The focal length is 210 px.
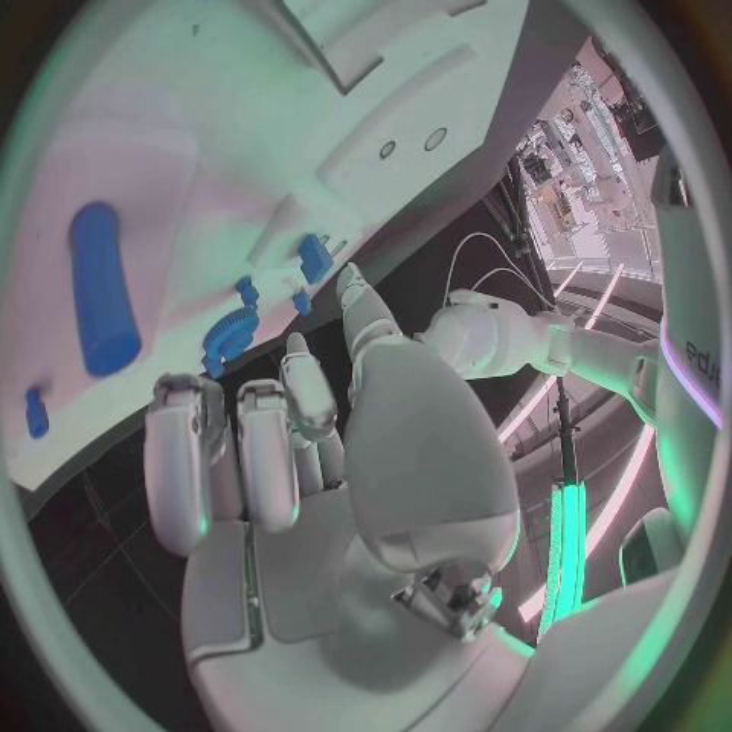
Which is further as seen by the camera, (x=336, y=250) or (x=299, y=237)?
(x=336, y=250)

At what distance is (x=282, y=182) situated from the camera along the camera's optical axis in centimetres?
8.9

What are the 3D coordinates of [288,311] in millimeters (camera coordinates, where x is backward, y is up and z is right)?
(-292, 65, -104)

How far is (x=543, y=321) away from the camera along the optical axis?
0.311 m

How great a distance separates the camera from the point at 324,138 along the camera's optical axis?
0.079 meters

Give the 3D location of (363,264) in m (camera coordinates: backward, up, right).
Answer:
(-0.352, 0.146, 0.008)

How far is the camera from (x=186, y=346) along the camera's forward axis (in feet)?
0.467

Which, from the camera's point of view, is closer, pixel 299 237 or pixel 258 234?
pixel 258 234

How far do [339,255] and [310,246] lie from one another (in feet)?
0.279

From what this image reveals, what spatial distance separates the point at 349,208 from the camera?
0.499ft

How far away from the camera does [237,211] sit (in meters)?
0.083

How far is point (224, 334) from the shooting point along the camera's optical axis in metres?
0.164

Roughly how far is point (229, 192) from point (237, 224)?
0.021m

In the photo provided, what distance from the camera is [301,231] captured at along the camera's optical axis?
0.433 ft

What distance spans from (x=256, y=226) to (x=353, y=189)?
7.0 centimetres

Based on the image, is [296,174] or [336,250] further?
[336,250]

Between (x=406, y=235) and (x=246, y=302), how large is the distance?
0.328m
